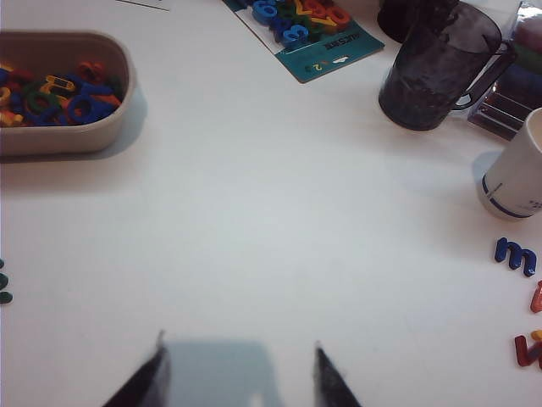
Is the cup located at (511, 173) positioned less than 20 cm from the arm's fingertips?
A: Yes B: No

B

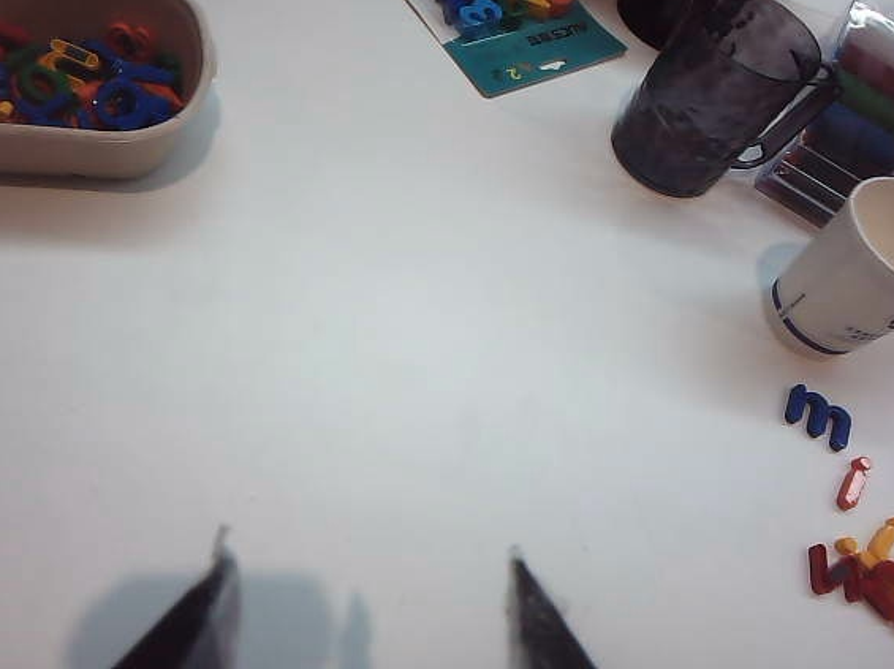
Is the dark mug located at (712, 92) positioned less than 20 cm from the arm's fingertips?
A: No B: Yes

A

